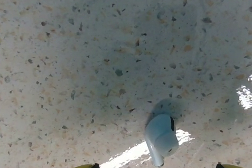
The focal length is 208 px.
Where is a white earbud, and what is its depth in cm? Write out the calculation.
Pixel: (161, 137)
Edges: (156, 115), (165, 157)
Size in pixels = sqrt((165 - 156)**2 + (157 - 115)**2) = 43 px
Actual size ~ 2.2 cm
Depth = focal length * actual size / size in pixels = 208 * 2.2 / 43 = 10.6 cm
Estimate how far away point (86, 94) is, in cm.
11.2
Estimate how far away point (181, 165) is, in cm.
12.2
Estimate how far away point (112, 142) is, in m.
0.120
